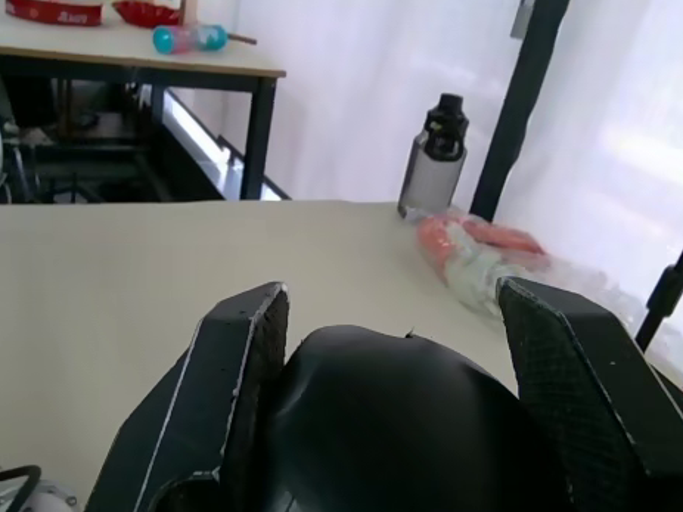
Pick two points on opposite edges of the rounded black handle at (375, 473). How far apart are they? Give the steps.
True size ≈ 3.8 cm
Endpoints: (252, 473), (558, 473)
Size in the image = 558 - 252 = 306 px
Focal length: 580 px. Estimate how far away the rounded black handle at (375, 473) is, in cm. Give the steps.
Distance = focal length · true size / size in the image = 580 · 3.8 / 306 = 7.2 cm
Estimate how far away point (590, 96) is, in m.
0.92
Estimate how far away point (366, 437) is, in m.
0.07
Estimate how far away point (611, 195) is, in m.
0.89
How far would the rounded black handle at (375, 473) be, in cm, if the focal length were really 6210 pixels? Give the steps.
Distance = focal length · true size / size in the image = 6210 · 3.8 / 306 = 77.1 cm
